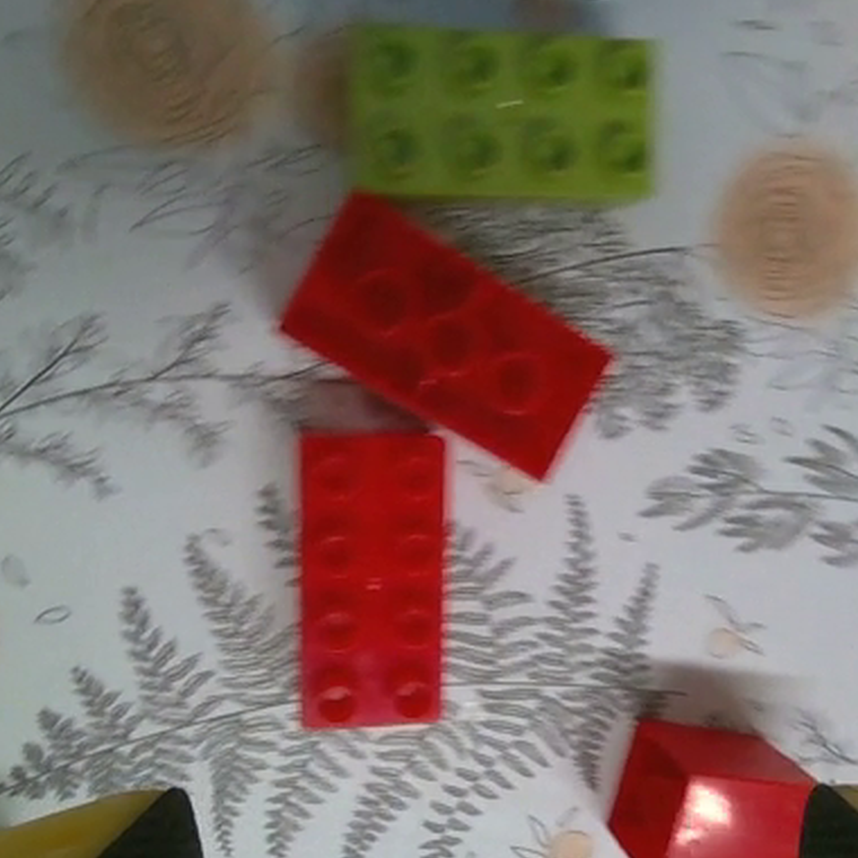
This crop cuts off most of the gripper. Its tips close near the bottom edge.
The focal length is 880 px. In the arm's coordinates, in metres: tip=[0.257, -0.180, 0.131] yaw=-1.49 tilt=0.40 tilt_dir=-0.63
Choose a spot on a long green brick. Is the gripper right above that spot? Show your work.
Long green brick: at (527, 116)
Spot straight below the gripper: (373, 605)
Error right in the image ~ 0.034 m
Error up in the image ~ 0.099 m
Image right, in the arm's axes = (cos(yaw), sin(yaw)) = (cos(-1.49), sin(-1.49)) = (0.081, -0.997)
Image up, in the arm's axes = (-sin(yaw), cos(yaw)) = (0.997, 0.081)
Move = error right * image right + error up * image up = 0.034 * (0.081, -0.997) + 0.099 * (0.997, 0.081) = (0.101, -0.026) m
New position = tip + move = (0.257, -0.180) + (0.101, -0.026) = (0.358, -0.206) m
Distance to move = sqrt(0.101**2 + (-0.026)**2) = 0.104 m
Lined up (within 0.02 m)? 0.104 >= 0.02, so no
